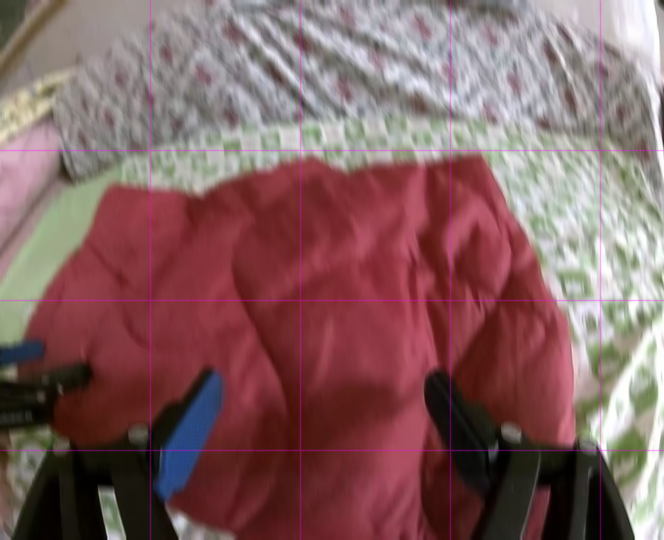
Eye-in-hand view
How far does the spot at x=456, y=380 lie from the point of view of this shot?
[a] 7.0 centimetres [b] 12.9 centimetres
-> b
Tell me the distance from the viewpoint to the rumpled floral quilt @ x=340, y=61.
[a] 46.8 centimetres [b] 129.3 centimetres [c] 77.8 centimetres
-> a
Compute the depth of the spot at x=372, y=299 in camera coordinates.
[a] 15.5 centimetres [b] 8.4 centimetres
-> a
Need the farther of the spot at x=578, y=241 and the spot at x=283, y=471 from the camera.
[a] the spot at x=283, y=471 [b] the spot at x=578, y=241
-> b
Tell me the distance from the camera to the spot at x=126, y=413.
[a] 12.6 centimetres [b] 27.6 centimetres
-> a
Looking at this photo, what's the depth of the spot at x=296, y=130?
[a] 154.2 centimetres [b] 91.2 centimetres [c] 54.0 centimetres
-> c
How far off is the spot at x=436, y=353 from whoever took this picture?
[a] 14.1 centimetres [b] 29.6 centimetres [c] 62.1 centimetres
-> a
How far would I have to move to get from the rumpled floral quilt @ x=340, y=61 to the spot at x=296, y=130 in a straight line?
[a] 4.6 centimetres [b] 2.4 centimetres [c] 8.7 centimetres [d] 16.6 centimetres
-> d
